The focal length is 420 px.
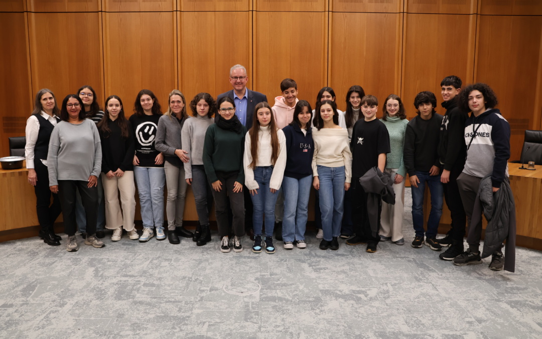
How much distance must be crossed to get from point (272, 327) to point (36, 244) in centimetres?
281

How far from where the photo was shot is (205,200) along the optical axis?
4117mm

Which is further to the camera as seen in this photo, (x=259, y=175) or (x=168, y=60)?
(x=168, y=60)

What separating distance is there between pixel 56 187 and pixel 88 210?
0.35 meters

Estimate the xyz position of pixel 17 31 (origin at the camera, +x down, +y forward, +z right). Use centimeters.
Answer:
(-221, 669, -407)

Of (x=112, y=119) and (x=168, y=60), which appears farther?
(x=168, y=60)

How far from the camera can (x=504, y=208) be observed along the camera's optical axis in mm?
3275

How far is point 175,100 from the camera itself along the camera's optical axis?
406 centimetres

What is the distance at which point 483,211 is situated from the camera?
3.38 meters

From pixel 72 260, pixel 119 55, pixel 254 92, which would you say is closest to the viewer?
pixel 72 260

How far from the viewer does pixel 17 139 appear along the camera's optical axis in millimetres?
5281

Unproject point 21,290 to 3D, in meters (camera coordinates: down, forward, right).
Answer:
(0.89, 3.08, -1.84)

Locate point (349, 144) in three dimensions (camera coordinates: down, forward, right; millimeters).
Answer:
(-237, 4020, 752)

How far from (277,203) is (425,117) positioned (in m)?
1.65

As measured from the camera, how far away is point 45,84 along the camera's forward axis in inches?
266

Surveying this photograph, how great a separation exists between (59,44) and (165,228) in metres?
3.98

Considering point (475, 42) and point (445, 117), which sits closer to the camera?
point (445, 117)

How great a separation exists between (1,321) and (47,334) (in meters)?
0.40

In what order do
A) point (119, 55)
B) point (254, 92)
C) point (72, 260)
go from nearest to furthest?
point (72, 260)
point (254, 92)
point (119, 55)

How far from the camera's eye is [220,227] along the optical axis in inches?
157

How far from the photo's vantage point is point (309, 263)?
3.62 metres

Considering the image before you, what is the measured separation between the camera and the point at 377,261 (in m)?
3.68

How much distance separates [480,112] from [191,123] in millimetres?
2559
